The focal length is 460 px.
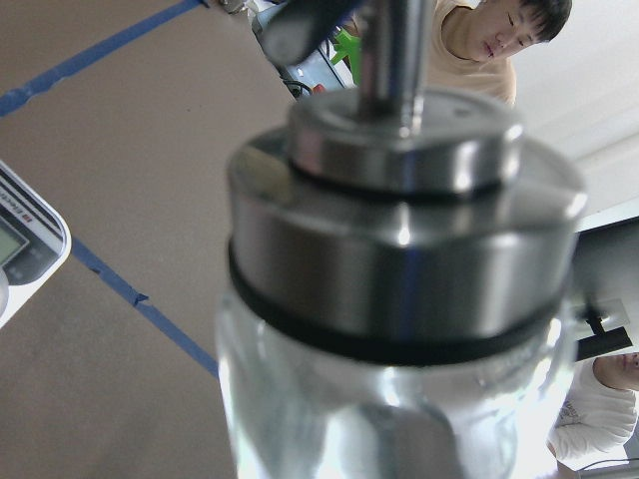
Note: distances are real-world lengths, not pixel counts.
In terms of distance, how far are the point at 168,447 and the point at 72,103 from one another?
225 millimetres

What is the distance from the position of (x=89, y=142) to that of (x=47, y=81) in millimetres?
45

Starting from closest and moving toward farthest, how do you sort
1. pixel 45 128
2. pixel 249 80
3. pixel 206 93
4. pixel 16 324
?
pixel 16 324, pixel 45 128, pixel 206 93, pixel 249 80

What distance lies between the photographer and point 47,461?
209mm

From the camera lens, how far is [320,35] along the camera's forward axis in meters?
0.230

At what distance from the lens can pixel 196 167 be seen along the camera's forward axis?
381mm

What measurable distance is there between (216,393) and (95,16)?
0.296m

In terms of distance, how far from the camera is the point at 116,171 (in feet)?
1.017

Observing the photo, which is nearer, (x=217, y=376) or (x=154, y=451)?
(x=154, y=451)

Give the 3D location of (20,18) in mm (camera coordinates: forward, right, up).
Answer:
(294, -193, 141)

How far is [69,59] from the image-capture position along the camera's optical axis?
1.034ft

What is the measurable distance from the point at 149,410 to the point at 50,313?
7.6cm

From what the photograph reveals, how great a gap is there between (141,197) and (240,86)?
22.6cm

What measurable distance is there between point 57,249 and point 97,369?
0.220 feet

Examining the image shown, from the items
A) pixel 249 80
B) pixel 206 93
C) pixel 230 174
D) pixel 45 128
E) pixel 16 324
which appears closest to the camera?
pixel 16 324

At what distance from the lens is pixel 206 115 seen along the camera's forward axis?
42.4 centimetres

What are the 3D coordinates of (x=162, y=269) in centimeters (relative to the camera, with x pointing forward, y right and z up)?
(30.9, -10.6, -2.1)

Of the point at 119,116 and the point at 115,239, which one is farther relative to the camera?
the point at 119,116

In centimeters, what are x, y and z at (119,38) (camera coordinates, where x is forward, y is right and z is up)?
(36.6, -16.0, 15.9)

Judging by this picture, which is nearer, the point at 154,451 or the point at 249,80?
the point at 154,451

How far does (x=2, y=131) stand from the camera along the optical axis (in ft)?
0.835

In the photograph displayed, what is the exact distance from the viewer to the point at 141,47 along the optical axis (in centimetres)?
38.4

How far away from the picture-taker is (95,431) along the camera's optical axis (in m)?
0.232
